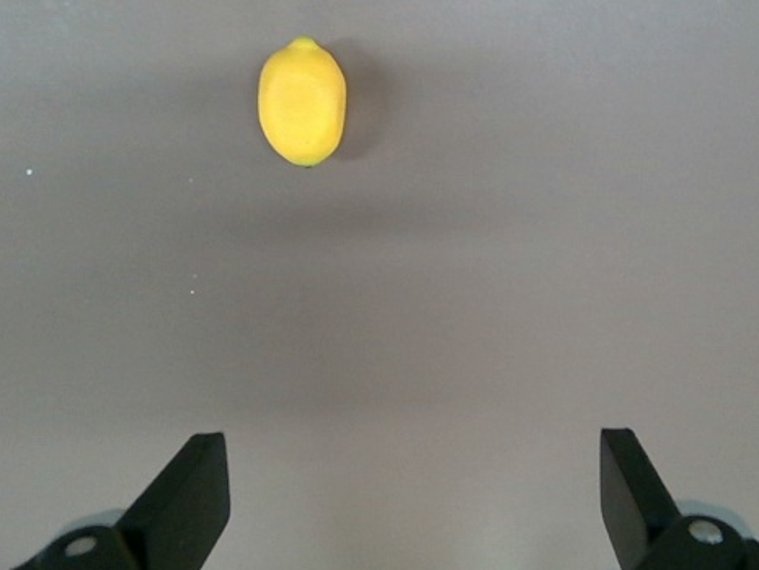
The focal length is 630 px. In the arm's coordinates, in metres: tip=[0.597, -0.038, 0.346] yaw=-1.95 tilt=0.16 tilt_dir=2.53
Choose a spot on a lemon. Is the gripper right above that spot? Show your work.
Lemon: pixel (301, 77)
Spot straight below the gripper: (454, 170)
Error right in the image ≈ -0.100 m
Error up in the image ≈ 0.076 m
Image right, in the arm's axes = (cos(yaw), sin(yaw)) = (cos(-1.95), sin(-1.95)) = (-0.370, -0.929)
Image up, in the arm's axes = (-sin(yaw), cos(yaw)) = (0.929, -0.370)
Move = error right · image right + error up · image up = -0.100 · (-0.370, -0.929) + 0.076 · (0.929, -0.370) = (0.108, 0.065) m
Target = tip + move = (0.597, -0.038) + (0.108, 0.065) = (0.705, 0.027) m
Distance to move = √(0.108² + 0.065²) = 0.126 m
Lined up (within 0.02 m)? 0.126 ≥ 0.02, so no
